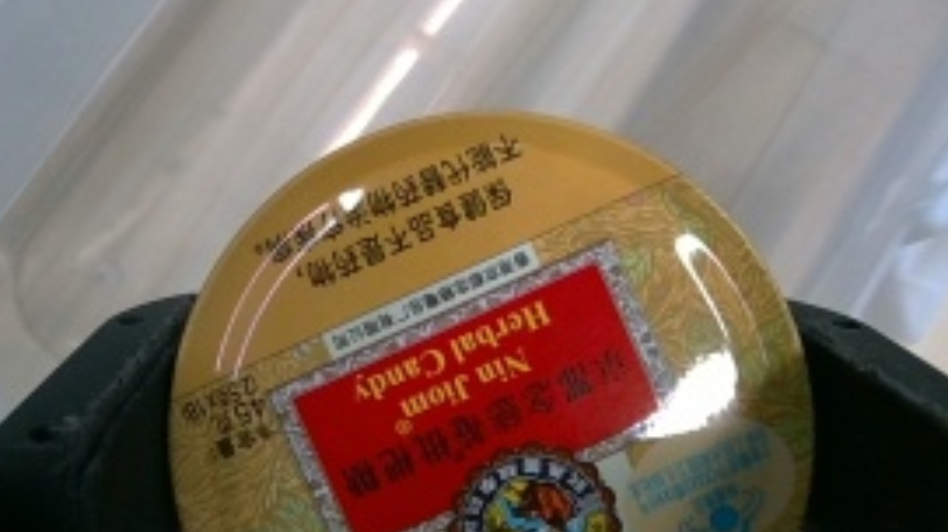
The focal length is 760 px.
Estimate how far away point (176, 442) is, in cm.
7.7
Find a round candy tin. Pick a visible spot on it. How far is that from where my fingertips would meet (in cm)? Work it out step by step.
Where the fingertips would meet: at (478, 337), depth ~ 11.2 cm
Round candy tin: at (494, 400), depth ~ 7.6 cm
Forward = object depth - fingertip depth = 7.6 - 11.2 = -3.6 cm
Right of the fingertips ~ -0.2 cm
Down from the fingertips ~ 0.4 cm
Straight-line distance = sqrt(forward**2 + right**2 + down**2) = sqrt((-3.6)**2 + (-0.2)**2 + 0.4**2) = 3.6 cm
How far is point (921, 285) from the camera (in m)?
0.225
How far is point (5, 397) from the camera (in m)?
0.223
